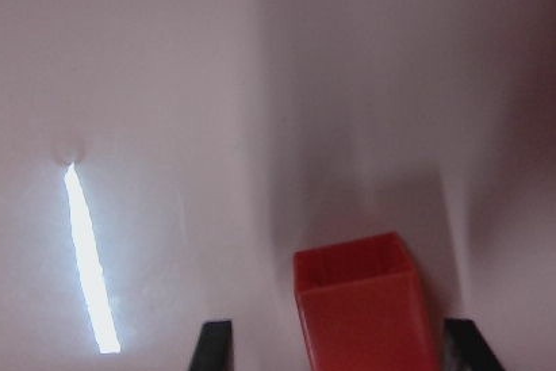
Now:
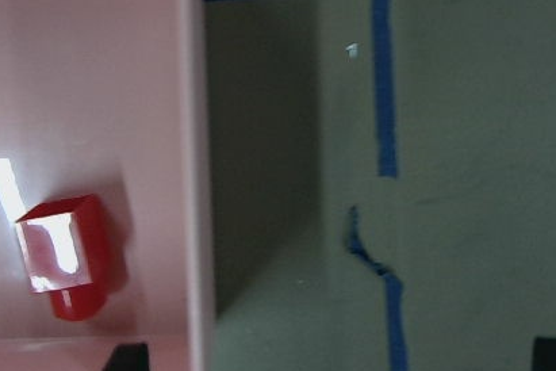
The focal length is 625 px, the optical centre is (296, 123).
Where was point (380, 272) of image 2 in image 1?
out of view
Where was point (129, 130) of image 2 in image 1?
[454, 118]
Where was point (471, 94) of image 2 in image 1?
out of view
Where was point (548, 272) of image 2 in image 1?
out of view
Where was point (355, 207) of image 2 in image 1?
out of view
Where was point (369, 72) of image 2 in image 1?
out of view
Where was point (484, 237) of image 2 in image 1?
out of view
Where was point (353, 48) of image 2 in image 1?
out of view
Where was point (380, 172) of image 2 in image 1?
out of view
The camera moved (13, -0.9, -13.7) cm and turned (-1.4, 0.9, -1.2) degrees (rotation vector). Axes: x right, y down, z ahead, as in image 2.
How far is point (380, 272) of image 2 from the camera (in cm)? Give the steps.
In image 1: out of view, so can't triangulate
Estimated depth ≈ 33.5 cm
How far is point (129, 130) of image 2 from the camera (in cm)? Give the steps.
In image 1: (454, 118)
Lens distortion: small
Without the rotation = (454, 118) rotated by (1.4, -0.9, 1.2) degrees = (444, 106)
Parallax in x = 444 − 129 = 315 px
Pixels from centre = 444 − 296 = 148 px
Depth = (focal length × move right − pixels from centre × move ahead) / parallax = (625 × 13 − 148 × (-13.7)) / 315 = (8125 − (-2027.6)) / 315 = 10152.6 / 315 = 32.2 cm
